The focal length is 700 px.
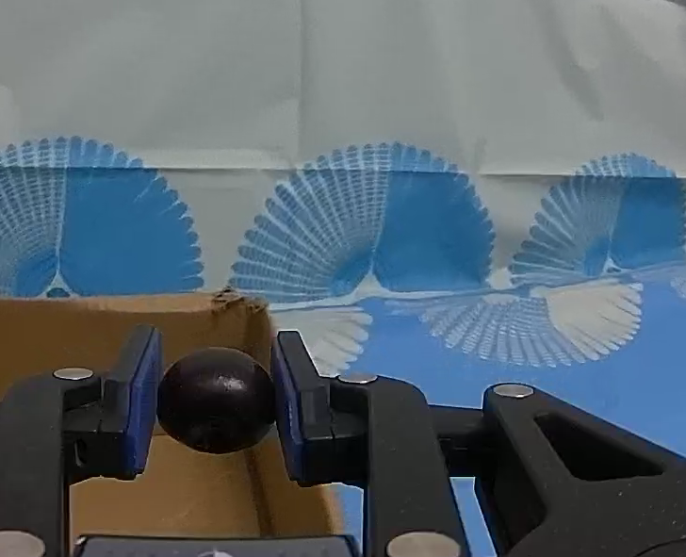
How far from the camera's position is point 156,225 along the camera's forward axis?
0.63 metres

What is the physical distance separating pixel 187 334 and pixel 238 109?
0.28 meters

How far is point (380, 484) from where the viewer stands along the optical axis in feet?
0.25

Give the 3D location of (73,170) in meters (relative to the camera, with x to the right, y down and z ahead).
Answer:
(-0.239, -0.094, 0.588)

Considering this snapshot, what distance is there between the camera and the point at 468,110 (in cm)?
69.0

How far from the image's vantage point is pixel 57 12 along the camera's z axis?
55.7 cm

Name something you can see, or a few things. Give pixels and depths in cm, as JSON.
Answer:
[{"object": "dark round fruit", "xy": [216, 401], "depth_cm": 12.8}, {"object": "pale backrest cover", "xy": [131, 39], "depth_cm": 58.3}]

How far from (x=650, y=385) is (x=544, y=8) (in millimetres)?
400

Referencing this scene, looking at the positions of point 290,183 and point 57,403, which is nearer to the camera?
point 57,403

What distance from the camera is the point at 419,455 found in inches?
3.25

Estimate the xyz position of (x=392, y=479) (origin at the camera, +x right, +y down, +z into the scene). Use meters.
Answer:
(0.006, 0.023, 0.078)

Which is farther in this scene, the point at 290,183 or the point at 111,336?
the point at 290,183

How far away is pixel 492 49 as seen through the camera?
2.254ft

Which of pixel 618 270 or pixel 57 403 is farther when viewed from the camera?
pixel 618 270

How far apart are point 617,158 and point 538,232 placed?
0.13 meters

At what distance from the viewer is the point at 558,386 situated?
0.58 metres

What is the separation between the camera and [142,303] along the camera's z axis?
41.1 centimetres

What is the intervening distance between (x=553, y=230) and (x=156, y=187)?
0.42m
